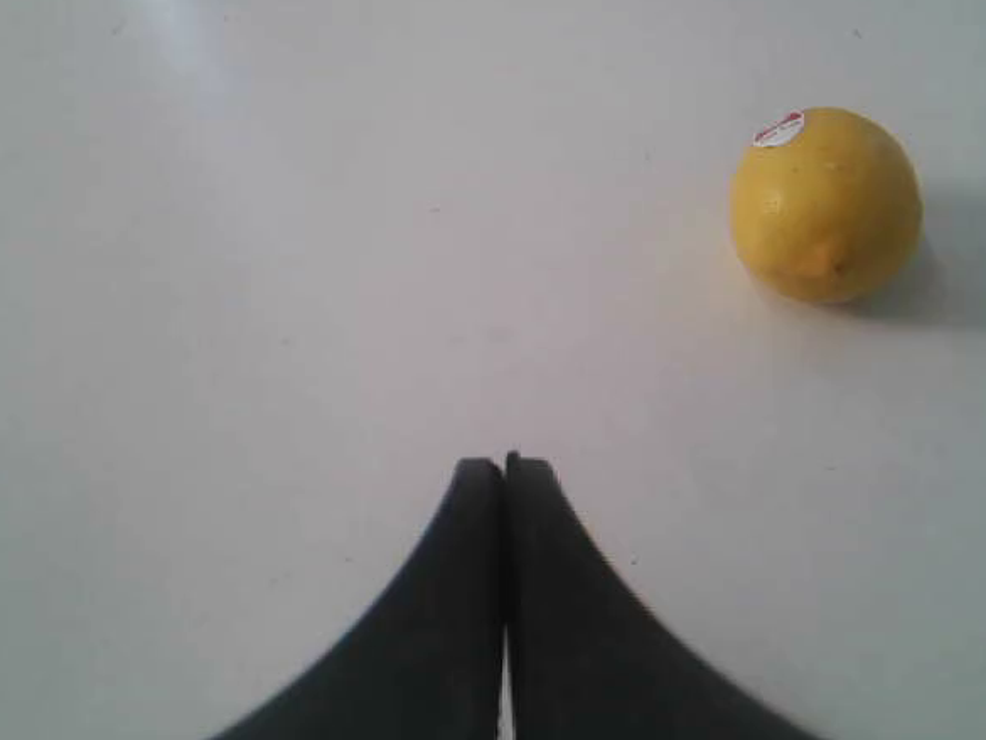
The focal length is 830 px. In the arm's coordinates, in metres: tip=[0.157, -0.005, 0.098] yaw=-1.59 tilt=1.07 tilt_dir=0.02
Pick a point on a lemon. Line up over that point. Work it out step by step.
Lemon: at (825, 199)
Where the gripper would land: (523, 719)
Gap right in the image ≈ 0.089 m
Gap up in the image ≈ 0.121 m
Image right, in the arm's axes = (cos(yaw), sin(yaw)) = (cos(-1.59), sin(-1.59)) = (-0.019, -1.000)
Image up, in the arm's axes = (-sin(yaw), cos(yaw)) = (1.000, -0.019)
Move = gap right × image right + gap up × image up = 0.089 × (-0.019, -1.000) + 0.121 × (1.000, -0.019) = (0.119, -0.091) m
Goal = tip + move = (0.157, -0.005) + (0.119, -0.091) = (0.276, -0.096) m
Distance to move = √(0.119² + (-0.091)²) = 0.150 m
Already lined up (within 0.02 m)? 0.150 ≥ 0.02, so no
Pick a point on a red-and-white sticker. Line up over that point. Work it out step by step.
Red-and-white sticker: at (772, 137)
Where the gripper would land: (523, 719)
Gap right in the image ≈ 0.081 m
Gap up in the image ≈ 0.150 m
Image right, in the arm's axes = (cos(yaw), sin(yaw)) = (cos(-1.59), sin(-1.59)) = (-0.019, -1.000)
Image up, in the arm's axes = (-sin(yaw), cos(yaw)) = (1.000, -0.019)
Move = gap right × image right + gap up × image up = 0.081 × (-0.019, -1.000) + 0.150 × (1.000, -0.019) = (0.148, -0.084) m
Goal = tip + move = (0.157, -0.005) + (0.148, -0.084) = (0.305, -0.089) m
Distance to move = √(0.148² + (-0.084)²) = 0.170 m
Already lined up (within 0.02 m)? 0.170 ≥ 0.02, so no
